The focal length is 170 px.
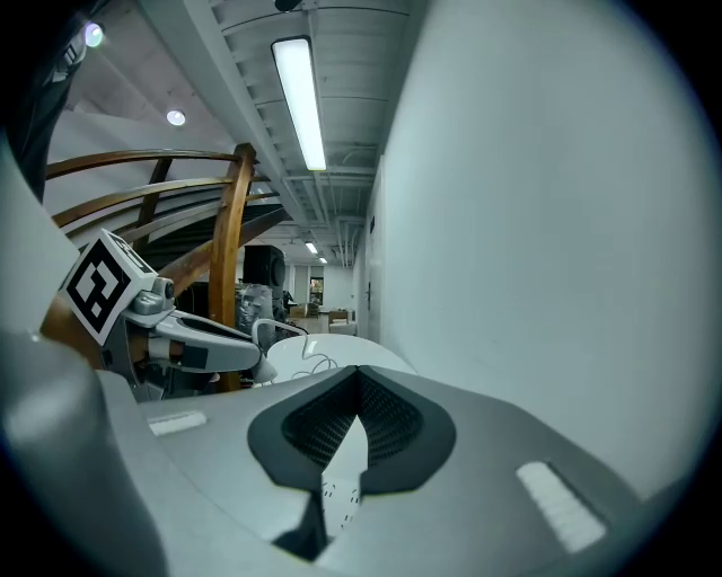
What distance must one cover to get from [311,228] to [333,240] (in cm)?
50.1

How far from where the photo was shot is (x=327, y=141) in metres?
1.38

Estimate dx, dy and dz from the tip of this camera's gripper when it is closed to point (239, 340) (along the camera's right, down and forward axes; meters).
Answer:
(-0.111, 0.001, 0.037)

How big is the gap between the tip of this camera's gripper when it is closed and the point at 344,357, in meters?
0.65

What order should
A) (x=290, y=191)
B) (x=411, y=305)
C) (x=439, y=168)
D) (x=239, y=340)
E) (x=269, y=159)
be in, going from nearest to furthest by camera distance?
(x=239, y=340) → (x=439, y=168) → (x=411, y=305) → (x=269, y=159) → (x=290, y=191)

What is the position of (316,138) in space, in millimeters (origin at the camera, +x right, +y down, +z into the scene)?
(-329, -1123, 1035)

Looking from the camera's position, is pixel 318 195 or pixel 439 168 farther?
pixel 318 195

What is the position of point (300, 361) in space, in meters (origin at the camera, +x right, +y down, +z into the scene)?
(-0.242, 0.307, 0.645)

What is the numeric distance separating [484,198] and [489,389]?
13.95 inches

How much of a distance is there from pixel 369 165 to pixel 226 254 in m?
1.72

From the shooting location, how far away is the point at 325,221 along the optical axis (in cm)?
278.8

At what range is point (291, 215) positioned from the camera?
2650 millimetres

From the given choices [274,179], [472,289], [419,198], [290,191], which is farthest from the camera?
[290,191]

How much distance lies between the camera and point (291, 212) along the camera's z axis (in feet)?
8.34

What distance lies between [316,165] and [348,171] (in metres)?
0.33

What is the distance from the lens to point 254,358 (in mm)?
145

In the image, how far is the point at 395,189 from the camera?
872 millimetres

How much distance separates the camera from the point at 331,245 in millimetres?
3472

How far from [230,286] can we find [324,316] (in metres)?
3.06

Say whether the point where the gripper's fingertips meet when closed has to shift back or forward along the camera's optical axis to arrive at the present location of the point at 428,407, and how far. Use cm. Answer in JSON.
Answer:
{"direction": "back", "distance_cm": 4.6}

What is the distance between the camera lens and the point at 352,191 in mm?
2042

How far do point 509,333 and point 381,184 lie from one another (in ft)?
4.08

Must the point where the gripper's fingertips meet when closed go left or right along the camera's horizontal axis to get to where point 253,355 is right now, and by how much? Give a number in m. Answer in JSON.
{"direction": "left", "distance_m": 0.096}

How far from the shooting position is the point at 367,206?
7.360 feet

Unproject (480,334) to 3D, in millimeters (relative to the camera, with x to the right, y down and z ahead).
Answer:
(232, 93, 284)

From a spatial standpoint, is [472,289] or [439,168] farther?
[439,168]

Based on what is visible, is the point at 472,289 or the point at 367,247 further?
the point at 367,247
